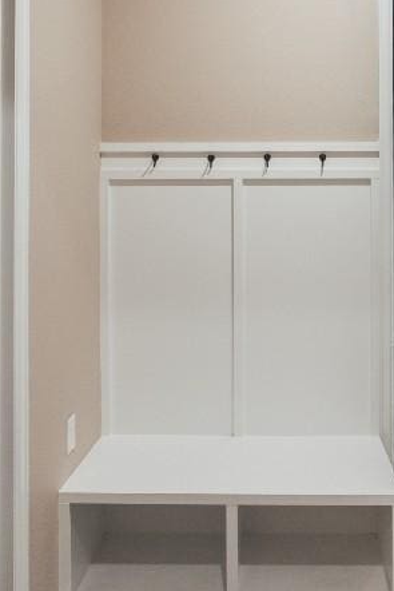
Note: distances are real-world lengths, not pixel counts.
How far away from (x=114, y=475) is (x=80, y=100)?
1237 mm

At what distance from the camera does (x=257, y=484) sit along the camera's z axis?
2717 millimetres

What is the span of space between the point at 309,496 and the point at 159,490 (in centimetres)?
45

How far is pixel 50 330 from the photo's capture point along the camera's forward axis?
250cm

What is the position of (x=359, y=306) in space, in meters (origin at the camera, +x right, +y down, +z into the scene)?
(0.61, 0.04, 3.26)

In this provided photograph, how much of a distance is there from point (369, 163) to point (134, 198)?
2.90 ft

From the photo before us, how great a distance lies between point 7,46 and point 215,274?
1375 millimetres

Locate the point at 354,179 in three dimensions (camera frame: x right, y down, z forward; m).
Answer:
(0.58, -0.43, 3.23)

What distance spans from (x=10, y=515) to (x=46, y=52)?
1.26 metres

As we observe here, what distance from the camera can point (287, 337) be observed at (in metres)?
3.28

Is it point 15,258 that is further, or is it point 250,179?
point 250,179

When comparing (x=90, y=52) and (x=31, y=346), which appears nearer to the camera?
(x=31, y=346)

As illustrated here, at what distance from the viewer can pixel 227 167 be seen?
3.24 m

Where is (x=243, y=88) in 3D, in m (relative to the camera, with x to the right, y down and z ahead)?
(0.18, -0.77, 3.23)

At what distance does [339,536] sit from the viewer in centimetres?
321

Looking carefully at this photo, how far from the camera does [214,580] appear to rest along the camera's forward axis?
9.46 ft

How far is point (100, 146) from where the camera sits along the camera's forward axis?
323 cm

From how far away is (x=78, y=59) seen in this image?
283 centimetres

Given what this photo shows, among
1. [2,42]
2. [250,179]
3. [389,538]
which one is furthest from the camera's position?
[250,179]

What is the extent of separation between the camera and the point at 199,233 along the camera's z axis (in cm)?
326

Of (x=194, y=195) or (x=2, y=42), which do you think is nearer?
(x=2, y=42)

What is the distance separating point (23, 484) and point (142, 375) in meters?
1.12

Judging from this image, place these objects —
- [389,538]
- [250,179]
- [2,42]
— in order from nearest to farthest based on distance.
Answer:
1. [2,42]
2. [389,538]
3. [250,179]
